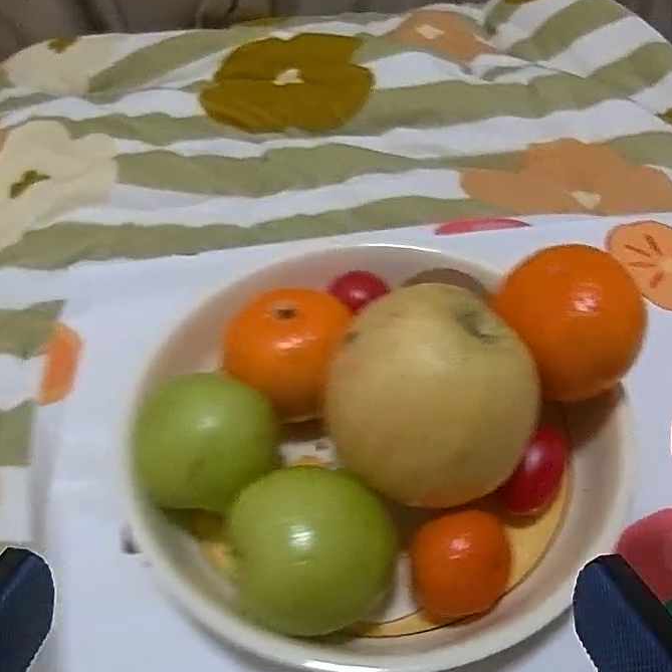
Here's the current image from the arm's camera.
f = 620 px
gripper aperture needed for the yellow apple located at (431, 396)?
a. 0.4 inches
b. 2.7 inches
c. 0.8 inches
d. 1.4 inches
b
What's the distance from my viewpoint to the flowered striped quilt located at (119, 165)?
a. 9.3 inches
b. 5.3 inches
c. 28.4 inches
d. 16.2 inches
c
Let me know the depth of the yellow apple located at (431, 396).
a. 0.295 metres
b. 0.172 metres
b
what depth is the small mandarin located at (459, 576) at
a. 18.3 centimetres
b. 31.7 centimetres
a
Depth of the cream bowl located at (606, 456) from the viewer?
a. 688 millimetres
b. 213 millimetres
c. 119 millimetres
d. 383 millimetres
b
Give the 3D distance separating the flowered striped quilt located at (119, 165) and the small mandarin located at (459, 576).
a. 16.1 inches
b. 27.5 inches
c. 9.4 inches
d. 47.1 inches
b
